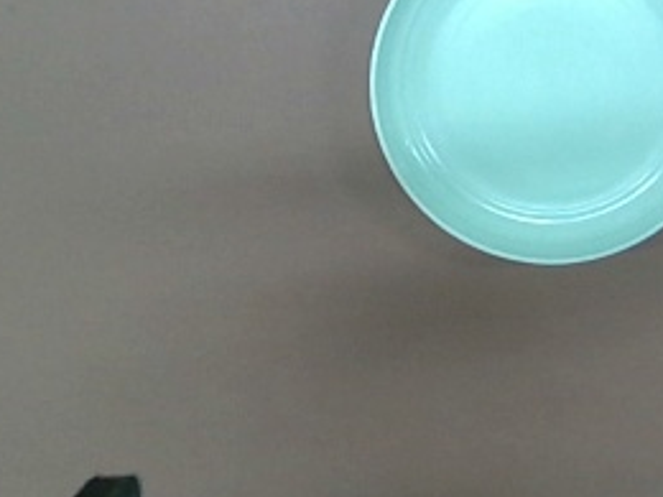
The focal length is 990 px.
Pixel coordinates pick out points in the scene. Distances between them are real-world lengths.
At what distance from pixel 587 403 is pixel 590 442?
0.98 inches

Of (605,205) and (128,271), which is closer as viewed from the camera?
(605,205)

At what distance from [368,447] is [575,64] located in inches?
10.32

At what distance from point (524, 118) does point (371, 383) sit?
18.5cm

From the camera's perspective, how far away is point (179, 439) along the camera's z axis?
637 mm

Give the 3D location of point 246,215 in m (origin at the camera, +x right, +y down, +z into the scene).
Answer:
(-0.047, -0.020, 0.589)

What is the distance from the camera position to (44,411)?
645mm

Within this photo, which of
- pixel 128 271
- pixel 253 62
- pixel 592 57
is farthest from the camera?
pixel 128 271

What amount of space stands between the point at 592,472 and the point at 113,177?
1.096ft

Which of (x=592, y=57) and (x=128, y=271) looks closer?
(x=592, y=57)

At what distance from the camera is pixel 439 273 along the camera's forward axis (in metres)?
0.58

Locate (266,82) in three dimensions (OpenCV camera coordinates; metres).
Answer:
(-0.036, -0.094, 0.564)

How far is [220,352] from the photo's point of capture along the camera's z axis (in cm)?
61.6

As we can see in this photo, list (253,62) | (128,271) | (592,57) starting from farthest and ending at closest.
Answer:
1. (128,271)
2. (253,62)
3. (592,57)

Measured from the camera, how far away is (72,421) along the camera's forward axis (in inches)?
25.35

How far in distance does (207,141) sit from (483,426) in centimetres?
23.5

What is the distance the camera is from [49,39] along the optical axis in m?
0.58

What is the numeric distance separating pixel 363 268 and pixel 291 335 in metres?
0.06

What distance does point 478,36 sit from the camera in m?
0.53

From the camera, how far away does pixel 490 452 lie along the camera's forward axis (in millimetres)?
610

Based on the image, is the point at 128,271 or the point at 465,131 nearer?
the point at 465,131

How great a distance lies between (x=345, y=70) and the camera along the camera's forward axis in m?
0.56

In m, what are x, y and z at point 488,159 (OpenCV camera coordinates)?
(0.088, -0.050, 0.550)
